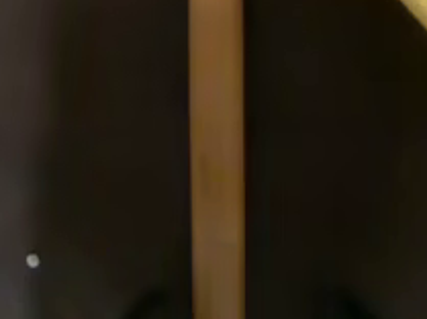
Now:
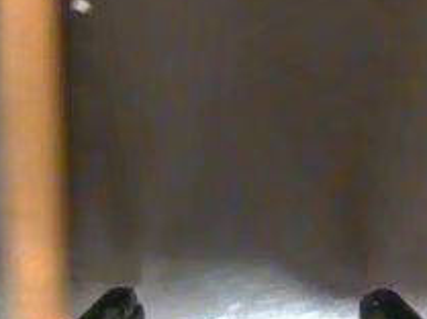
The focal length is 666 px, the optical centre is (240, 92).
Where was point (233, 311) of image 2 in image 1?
out of view
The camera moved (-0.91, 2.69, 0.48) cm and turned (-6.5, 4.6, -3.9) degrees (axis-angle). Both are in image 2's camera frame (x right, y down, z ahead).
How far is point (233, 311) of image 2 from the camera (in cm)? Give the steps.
Match in image 1: out of view, so can't triangulate
Depth by eye: about 10.6 cm
